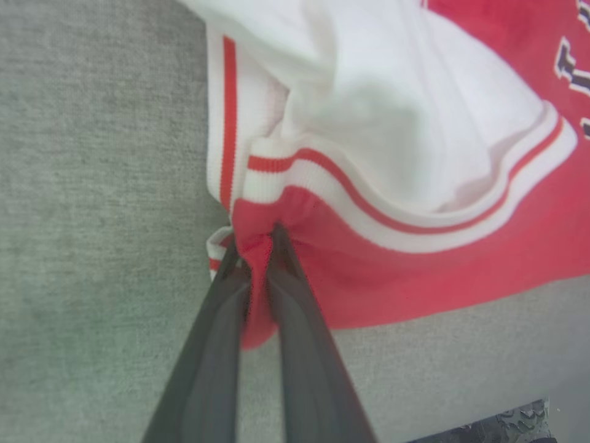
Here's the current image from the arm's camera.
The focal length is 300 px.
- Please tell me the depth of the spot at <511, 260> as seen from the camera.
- Roughly 149mm.
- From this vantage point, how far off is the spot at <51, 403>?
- Roughly 92mm.
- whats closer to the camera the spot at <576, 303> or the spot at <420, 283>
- The spot at <420, 283>.
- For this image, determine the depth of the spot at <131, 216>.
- Roughly 87mm.
